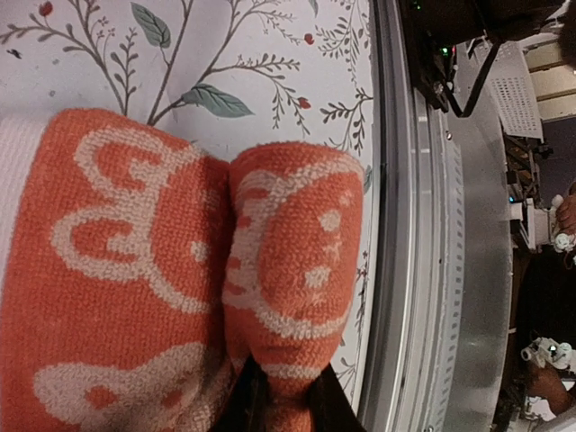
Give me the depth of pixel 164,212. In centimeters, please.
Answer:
around 7.4 cm
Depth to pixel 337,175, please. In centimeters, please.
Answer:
around 7.6 cm
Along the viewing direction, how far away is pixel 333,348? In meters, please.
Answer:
around 0.077 m
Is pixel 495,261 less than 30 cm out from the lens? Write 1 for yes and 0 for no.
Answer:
0
